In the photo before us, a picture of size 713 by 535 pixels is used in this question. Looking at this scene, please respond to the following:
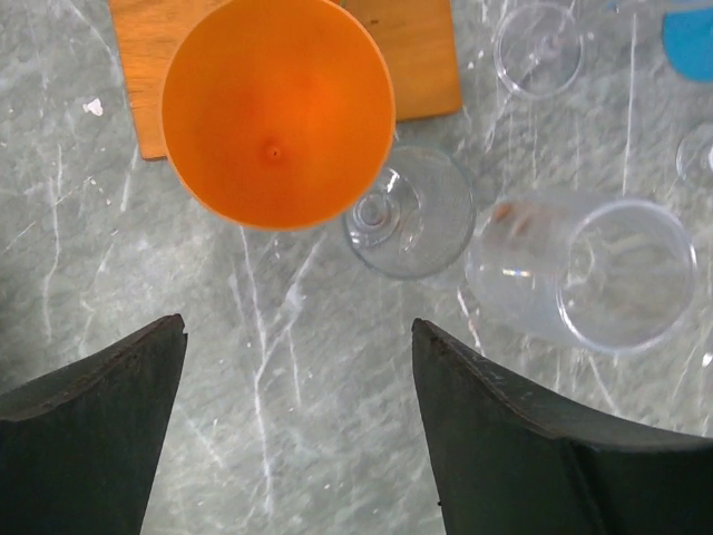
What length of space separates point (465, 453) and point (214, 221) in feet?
0.87

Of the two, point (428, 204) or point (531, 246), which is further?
point (428, 204)

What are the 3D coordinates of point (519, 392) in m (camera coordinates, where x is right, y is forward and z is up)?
(0.030, 0.091, -0.023)

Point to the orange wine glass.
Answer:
(277,112)

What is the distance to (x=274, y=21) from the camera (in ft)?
0.57

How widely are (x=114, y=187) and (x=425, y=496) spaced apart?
0.33 metres

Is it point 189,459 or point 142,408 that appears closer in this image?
point 142,408

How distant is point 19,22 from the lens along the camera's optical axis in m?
0.29

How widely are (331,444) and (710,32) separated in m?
0.41

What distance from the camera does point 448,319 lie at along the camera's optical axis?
14.42 inches

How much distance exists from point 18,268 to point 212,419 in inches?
6.64

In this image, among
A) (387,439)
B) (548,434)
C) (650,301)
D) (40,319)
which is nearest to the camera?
(548,434)

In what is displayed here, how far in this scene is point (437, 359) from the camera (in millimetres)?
121

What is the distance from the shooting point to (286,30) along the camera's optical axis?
176mm

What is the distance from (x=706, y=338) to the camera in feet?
1.35

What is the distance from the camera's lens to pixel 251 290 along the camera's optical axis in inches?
13.20

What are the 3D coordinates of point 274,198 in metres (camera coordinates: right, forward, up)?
(-0.030, 0.176, 0.025)

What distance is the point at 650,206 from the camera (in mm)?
182
